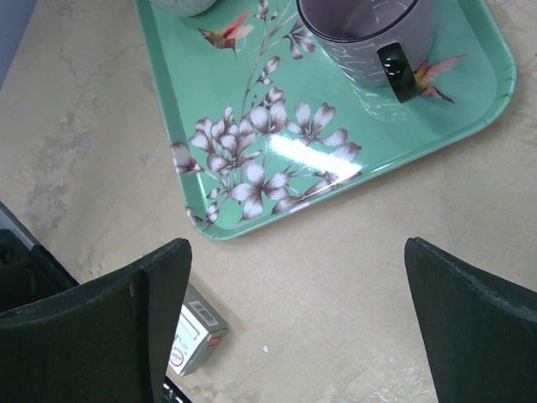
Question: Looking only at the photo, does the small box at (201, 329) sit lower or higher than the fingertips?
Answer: The small box at (201, 329) is lower in the photo.

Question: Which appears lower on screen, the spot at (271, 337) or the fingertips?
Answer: In the photo, the spot at (271, 337) appears lower than the fingertips.

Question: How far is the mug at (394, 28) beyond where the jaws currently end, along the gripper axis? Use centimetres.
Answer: 14.2 cm ahead.

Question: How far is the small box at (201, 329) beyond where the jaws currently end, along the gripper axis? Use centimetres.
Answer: 3.7 cm ahead.

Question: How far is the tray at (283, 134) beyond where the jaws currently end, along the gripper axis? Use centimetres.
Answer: 18.6 cm ahead.

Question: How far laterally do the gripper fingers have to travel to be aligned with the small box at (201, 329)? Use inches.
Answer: My estimate is 3.5 in to the left.

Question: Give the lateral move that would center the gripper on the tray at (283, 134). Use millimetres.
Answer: Just about 15 mm to the left.

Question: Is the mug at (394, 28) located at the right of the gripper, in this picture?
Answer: Yes

